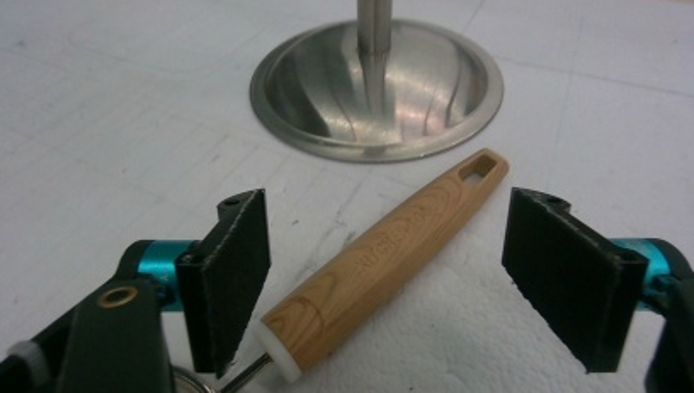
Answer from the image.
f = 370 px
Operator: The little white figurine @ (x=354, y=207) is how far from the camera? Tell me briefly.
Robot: I don't see any little white figurine in this image.
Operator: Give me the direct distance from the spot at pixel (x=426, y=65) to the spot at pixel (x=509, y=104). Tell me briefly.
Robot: 5 centimeters
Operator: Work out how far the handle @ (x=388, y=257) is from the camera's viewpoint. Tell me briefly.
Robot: It's about 12 centimeters away.
